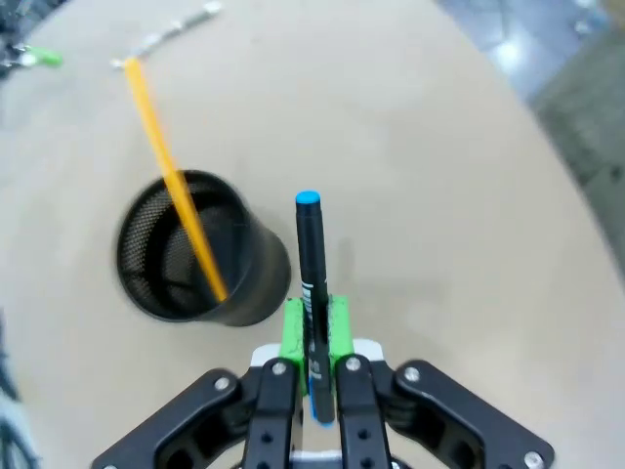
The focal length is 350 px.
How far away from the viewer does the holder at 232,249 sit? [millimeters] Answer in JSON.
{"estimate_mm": 254}
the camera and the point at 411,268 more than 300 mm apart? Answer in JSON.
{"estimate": false}
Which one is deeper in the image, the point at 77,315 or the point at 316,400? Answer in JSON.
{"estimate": "point at 77,315"}
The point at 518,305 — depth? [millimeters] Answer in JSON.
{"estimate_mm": 232}
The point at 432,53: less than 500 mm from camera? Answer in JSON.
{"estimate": true}
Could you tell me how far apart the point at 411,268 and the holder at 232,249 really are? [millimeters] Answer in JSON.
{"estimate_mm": 131}
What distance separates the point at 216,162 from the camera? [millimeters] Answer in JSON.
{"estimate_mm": 285}
